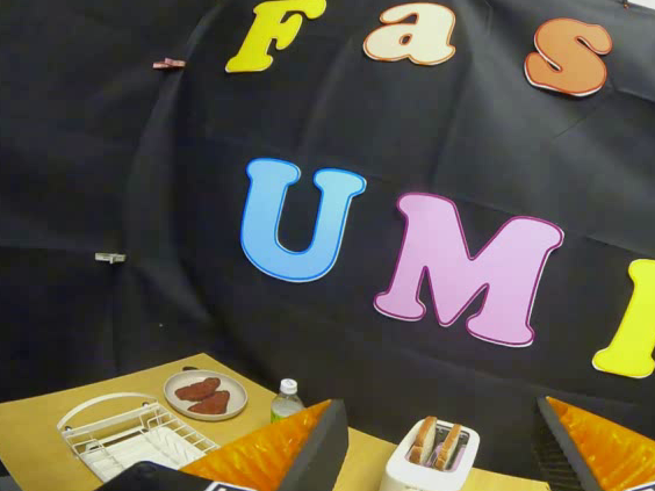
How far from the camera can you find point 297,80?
0.958 meters

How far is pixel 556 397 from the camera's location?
661mm

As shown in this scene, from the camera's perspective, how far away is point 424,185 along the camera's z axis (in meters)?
0.795

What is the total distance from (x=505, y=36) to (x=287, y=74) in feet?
1.931

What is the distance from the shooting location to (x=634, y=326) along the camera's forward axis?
59.2 cm

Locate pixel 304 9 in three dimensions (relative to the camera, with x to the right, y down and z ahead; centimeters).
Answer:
(-14.1, -82.2, 97.1)

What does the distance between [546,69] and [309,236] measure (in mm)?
715

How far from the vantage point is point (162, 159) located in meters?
1.178

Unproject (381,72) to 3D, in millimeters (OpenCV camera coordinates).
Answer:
(103, -489, 848)

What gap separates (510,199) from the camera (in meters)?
0.712

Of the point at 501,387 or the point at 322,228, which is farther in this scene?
the point at 322,228

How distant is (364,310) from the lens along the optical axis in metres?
0.853

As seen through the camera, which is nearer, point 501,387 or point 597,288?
point 597,288

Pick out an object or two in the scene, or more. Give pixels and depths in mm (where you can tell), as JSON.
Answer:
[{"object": "small bottle", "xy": [287, 398], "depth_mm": 632}, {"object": "white toaster", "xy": [424, 477], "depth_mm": 443}, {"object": "white wire dish rack", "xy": [130, 437]}]

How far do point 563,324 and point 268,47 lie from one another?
1.181 metres

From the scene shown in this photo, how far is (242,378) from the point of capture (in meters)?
0.945

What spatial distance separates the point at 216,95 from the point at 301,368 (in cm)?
94.8

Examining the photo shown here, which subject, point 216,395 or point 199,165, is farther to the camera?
point 199,165
